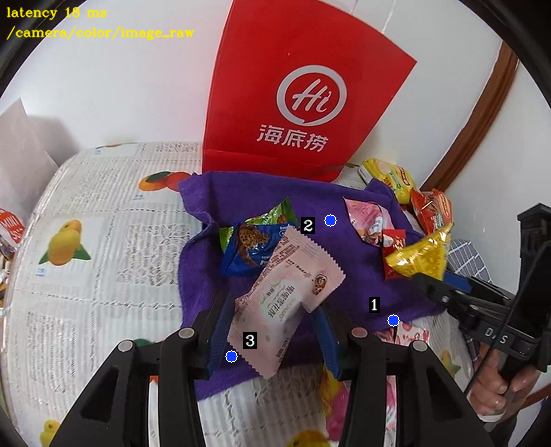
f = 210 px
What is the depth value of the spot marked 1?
20.4 cm
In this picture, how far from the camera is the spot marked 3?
14.1 cm
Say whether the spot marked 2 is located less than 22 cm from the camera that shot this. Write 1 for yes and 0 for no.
0
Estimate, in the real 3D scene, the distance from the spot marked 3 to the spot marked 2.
22.6 cm
